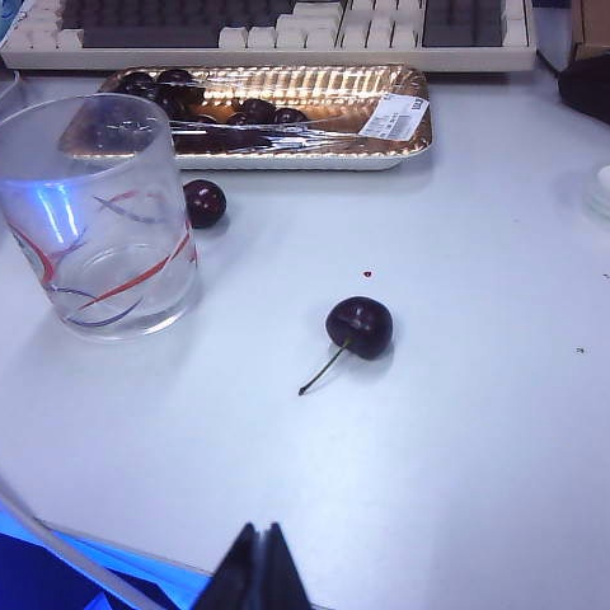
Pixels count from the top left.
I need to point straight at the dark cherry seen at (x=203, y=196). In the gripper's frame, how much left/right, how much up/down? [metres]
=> 0.060 metres to the left; 0.039 metres down
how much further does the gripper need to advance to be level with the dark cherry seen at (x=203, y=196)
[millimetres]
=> 250 millimetres
